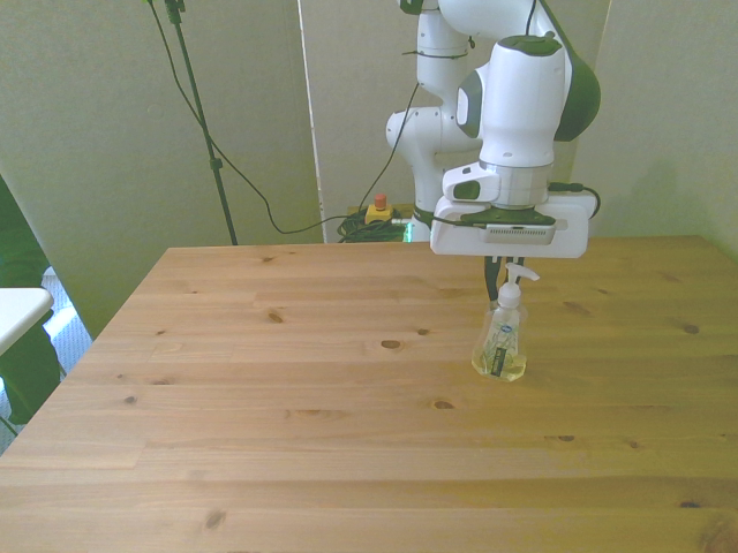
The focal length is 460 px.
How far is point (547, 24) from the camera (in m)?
0.626
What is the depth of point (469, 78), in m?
0.570
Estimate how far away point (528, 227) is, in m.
0.574
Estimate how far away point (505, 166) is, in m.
0.526
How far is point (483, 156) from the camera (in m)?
0.540
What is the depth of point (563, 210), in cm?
55.6
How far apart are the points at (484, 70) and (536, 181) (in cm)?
14.8
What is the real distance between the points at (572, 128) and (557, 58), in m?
0.132
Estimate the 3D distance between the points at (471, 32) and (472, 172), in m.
0.292
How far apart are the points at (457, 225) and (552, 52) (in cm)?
21.6
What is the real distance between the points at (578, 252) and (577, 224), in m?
0.040
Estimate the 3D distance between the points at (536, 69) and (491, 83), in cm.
5.0
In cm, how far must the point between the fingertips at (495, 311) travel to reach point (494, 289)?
4.4
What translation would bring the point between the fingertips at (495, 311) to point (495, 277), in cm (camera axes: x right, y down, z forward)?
-1.0, -5.0, -3.8
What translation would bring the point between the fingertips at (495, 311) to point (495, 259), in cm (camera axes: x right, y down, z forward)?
-1.4, -7.3, -4.9
